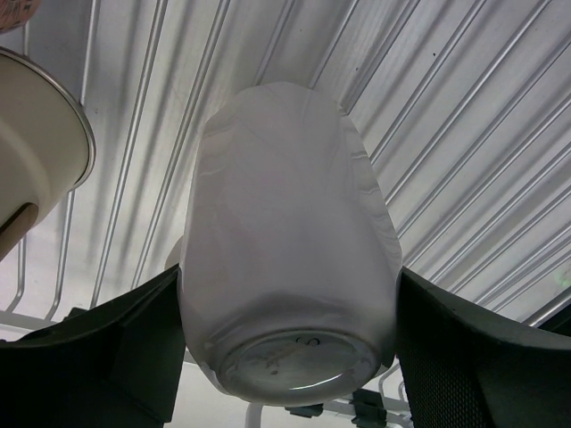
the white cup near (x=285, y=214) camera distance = 10.6 centimeters
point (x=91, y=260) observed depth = 28.8 centimeters
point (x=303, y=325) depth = 8.9 centimeters
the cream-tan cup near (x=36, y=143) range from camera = 13.7 centimeters
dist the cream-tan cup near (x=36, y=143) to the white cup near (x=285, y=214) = 10.8 centimeters
